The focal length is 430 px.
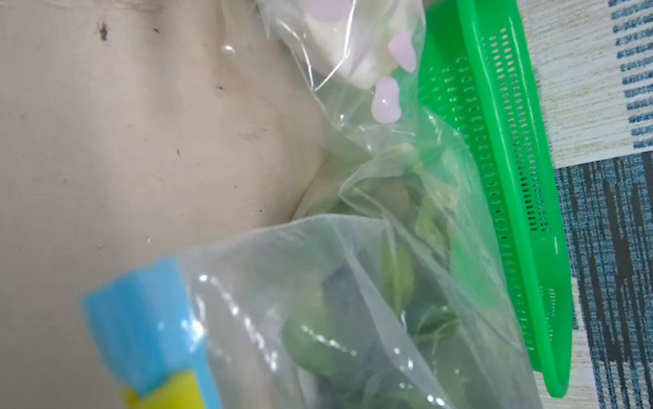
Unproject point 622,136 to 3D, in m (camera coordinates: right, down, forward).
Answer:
(0.368, -0.078, 0.573)

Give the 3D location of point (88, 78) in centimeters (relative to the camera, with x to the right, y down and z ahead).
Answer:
(-9.6, -4.7, 16.6)

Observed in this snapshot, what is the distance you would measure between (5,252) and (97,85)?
7.1 centimetres

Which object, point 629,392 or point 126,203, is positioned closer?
point 126,203

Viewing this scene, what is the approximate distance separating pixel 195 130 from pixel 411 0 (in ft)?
0.453

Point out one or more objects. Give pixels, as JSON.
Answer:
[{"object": "blue zip strip", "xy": [143, 319]}]

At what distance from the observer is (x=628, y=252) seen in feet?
1.923

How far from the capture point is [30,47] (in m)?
0.148

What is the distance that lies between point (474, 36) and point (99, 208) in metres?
0.270

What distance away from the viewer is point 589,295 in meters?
0.612

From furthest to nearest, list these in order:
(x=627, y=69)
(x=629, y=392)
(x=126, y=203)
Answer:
1. (x=629, y=392)
2. (x=627, y=69)
3. (x=126, y=203)

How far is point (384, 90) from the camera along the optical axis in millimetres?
246

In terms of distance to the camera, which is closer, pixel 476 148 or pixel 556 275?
pixel 476 148

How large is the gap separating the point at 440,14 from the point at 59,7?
10.72 inches

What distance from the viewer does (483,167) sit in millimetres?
350

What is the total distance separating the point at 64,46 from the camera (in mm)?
159

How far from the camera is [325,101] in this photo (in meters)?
0.239

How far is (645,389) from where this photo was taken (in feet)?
1.946
